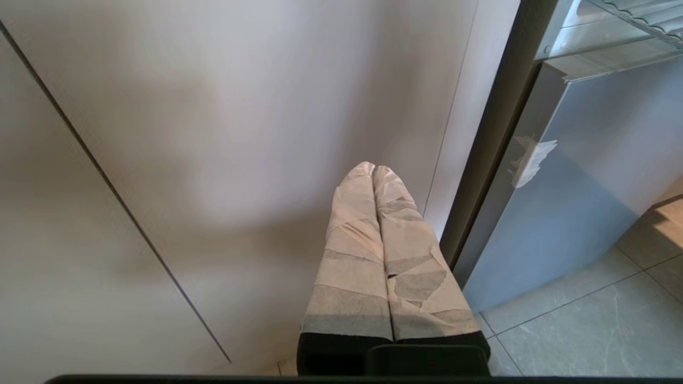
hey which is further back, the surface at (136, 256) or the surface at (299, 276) The surface at (299, 276)
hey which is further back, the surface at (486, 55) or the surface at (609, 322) The surface at (609, 322)
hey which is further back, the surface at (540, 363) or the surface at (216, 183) The surface at (540, 363)
